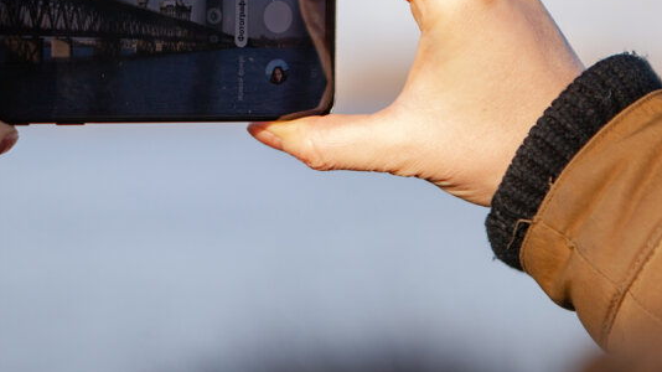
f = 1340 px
**Question:** From the image, estimate how long the black knit cuff @ (560,144) really is. Answer in centimetres.
**Answer:** About 8.1 centimeters.

**Question:** depth check: the smartphone vs the black knit cuff @ (560,144), which is farther
**Answer:** The smartphone.

**Question:** Judging from the image, how far is the smartphone @ (139,17) from the black knit cuff @ (560,144) (centimetres)?
**Answer:** About 18.4 centimeters.

